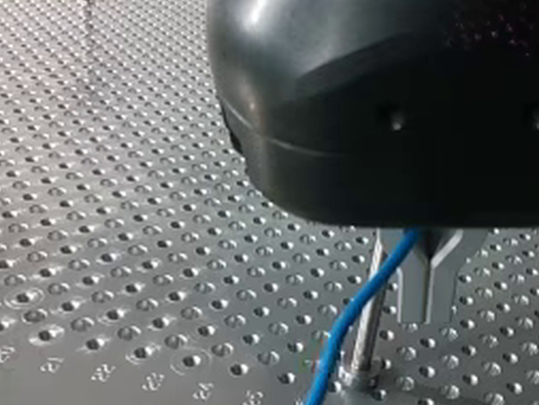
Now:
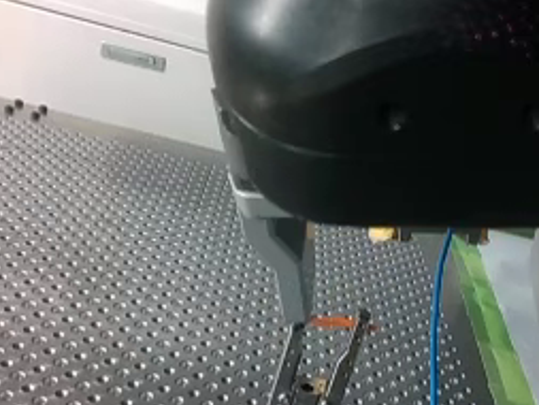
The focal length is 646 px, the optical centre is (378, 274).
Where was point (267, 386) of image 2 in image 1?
hidden
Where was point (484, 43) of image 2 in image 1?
on the gripper
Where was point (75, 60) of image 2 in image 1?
out of view
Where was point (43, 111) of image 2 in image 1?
out of view
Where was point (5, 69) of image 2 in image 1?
out of view
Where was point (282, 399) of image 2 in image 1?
hidden
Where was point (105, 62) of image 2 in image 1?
out of view
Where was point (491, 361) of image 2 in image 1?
out of view
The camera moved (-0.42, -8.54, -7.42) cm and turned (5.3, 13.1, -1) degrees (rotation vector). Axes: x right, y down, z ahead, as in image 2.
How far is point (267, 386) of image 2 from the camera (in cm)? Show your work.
Match in image 1: hidden, so can't triangulate
Depth ≈ 47.9 cm
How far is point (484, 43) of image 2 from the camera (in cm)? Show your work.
Match in image 1: it moves with the camera, so can't triangulate
Depth ≈ 7.1 cm
